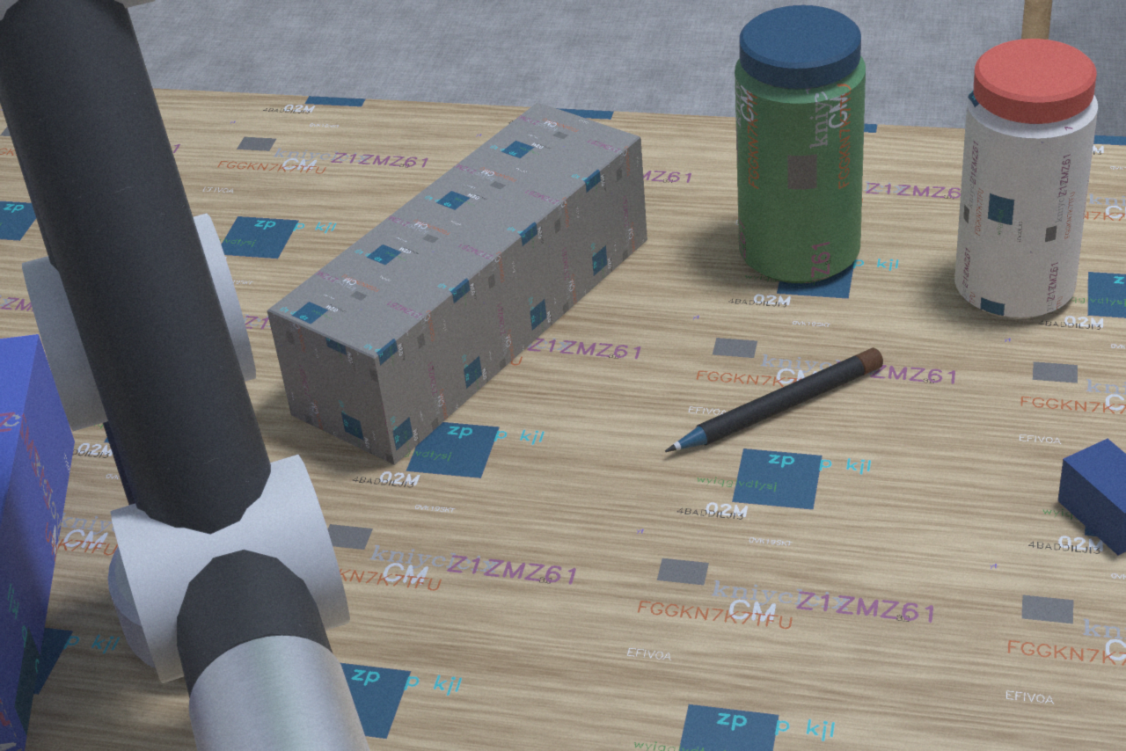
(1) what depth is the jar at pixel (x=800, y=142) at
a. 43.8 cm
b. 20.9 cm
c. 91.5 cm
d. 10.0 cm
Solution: c
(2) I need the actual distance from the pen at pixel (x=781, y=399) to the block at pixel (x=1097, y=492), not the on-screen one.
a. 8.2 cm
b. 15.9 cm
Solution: b
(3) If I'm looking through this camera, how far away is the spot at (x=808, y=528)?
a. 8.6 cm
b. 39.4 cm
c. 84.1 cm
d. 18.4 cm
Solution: c
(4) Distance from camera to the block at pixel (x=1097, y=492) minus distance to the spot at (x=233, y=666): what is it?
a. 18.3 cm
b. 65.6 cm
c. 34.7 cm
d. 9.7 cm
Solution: a
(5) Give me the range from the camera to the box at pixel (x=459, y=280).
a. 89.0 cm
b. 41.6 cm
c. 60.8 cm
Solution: a
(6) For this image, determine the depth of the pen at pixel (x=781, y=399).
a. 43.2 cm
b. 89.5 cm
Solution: b
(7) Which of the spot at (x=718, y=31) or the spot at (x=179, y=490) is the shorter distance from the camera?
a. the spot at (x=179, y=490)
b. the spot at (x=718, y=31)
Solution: a
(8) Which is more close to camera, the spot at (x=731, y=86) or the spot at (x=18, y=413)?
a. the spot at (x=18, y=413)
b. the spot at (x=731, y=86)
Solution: a
